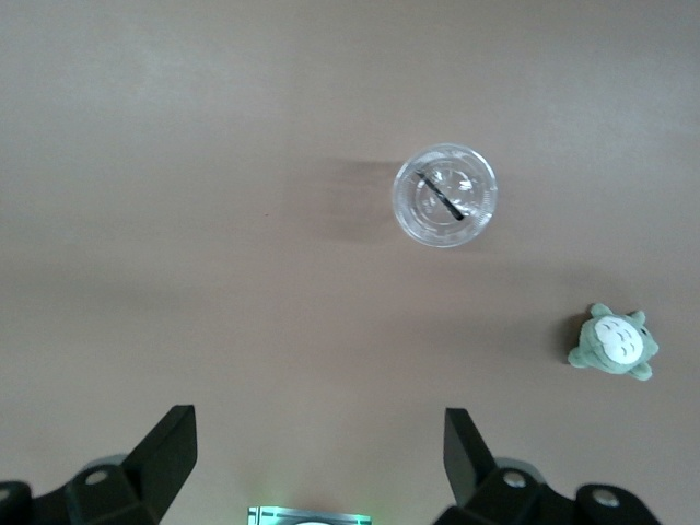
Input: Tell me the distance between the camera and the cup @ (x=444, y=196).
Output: About 40.7 centimetres from the camera.
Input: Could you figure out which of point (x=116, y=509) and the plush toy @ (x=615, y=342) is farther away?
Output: The plush toy @ (x=615, y=342) lies farther out.
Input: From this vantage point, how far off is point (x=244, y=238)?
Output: Close to 55.6 centimetres.
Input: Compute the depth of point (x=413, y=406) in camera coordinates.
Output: The camera is 62.4 centimetres from point (x=413, y=406).
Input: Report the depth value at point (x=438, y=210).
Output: It's 41.2 centimetres away.
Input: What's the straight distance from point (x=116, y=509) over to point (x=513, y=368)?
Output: Estimated: 59.4 centimetres.
